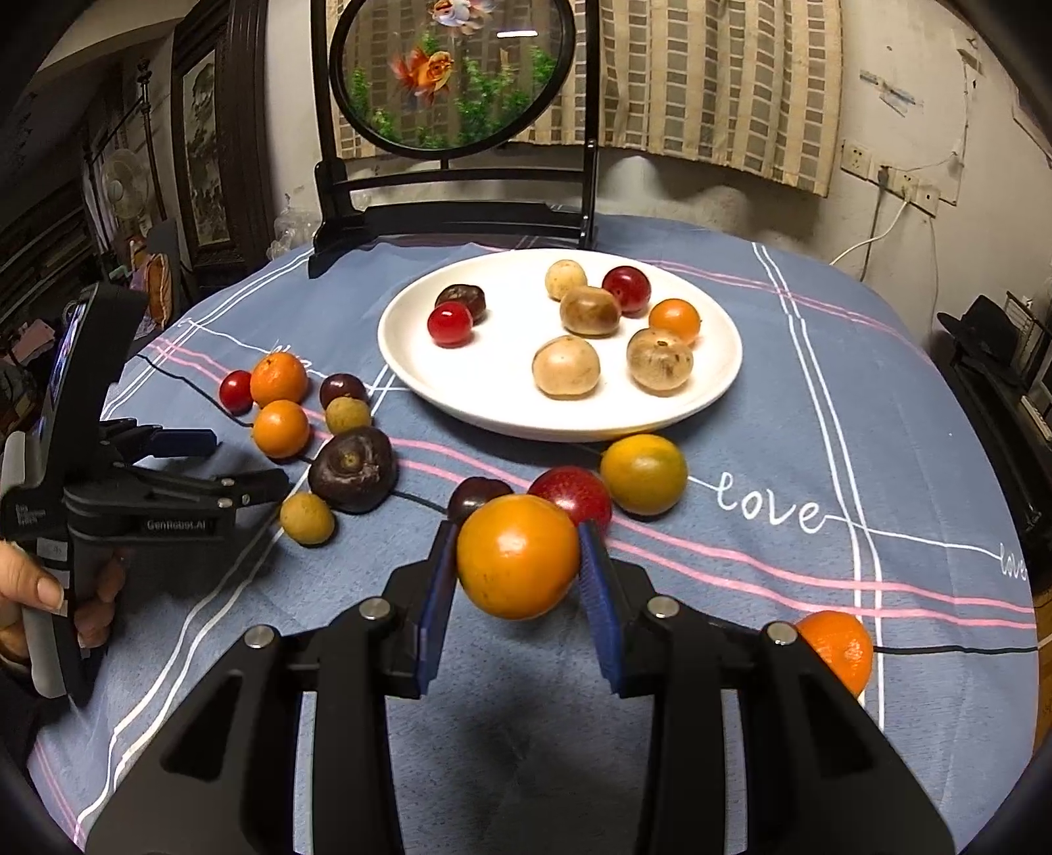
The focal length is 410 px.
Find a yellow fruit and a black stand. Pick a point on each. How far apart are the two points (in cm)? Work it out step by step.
Yellow fruit: at (643, 473), depth ≈ 17.4 cm
Black stand: at (454, 217), depth ≈ 44.0 cm
Offset in the image plane ≈ 30.9 cm
Depth offset = 44.0 − 17.4 = 26.6 cm
Total distance = √(offset in the image plane² + depth offset²) = √(30.9² + 26.6²) = 40.8 cm
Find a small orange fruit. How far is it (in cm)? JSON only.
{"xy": [518, 556], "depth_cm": 10.3}
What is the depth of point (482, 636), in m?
0.147
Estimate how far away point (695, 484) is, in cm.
19.7
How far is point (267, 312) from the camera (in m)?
0.373
